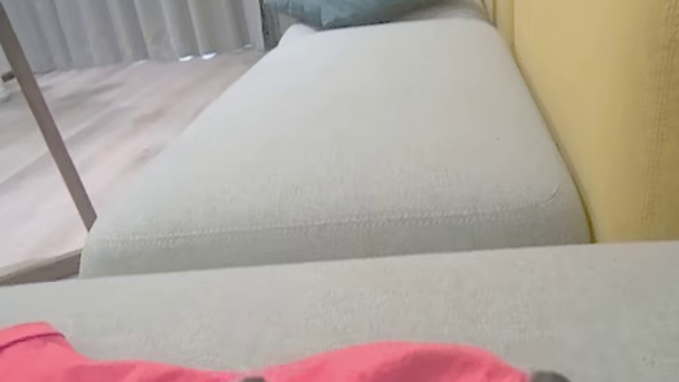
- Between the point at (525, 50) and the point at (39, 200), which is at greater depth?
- the point at (39, 200)
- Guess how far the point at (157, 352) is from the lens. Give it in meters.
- about 0.39 meters
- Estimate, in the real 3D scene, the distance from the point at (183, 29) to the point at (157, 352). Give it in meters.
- about 3.83 meters
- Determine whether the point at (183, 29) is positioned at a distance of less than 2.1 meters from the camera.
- no
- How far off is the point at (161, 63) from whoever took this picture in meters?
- about 4.04 meters
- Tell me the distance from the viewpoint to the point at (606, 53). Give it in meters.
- about 0.63 meters
